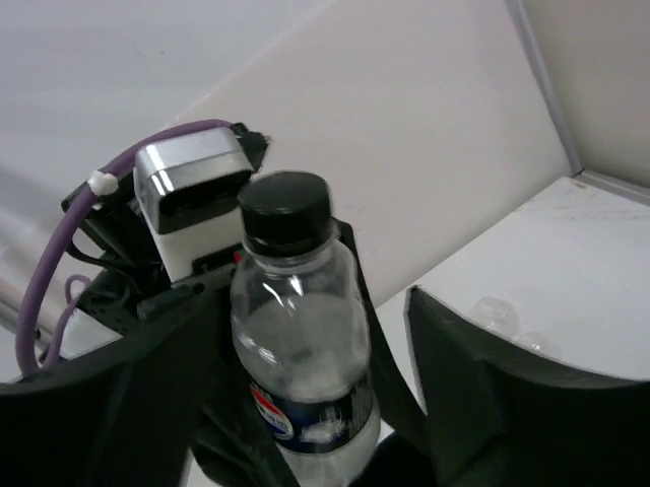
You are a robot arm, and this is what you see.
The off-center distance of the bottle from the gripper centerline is 0.4cm left.
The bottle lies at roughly 14.4cm from the camera.
